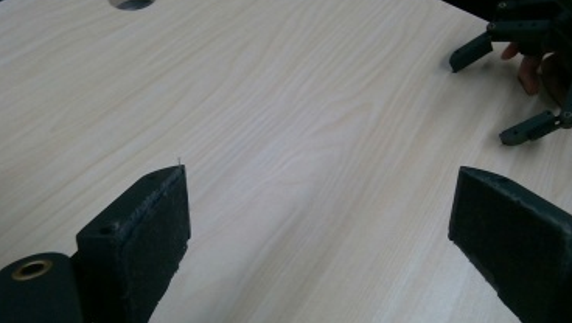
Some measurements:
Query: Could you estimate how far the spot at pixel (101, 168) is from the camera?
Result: 25.4 cm
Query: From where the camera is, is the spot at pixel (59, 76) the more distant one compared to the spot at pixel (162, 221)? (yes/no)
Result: yes
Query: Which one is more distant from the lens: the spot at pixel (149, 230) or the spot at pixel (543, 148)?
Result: the spot at pixel (543, 148)
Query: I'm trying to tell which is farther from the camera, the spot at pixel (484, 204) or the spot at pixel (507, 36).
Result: the spot at pixel (507, 36)
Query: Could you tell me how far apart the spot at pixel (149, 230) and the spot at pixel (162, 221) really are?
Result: 0.6 cm
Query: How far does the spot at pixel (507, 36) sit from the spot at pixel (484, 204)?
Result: 31.1 cm
